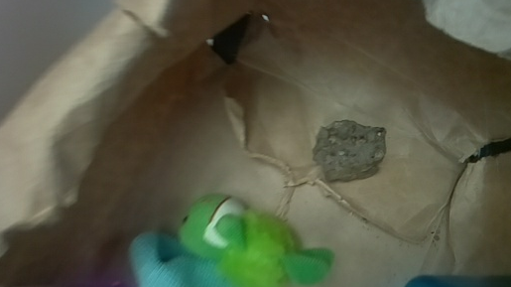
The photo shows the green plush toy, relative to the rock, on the left.
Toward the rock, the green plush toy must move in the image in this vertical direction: up.
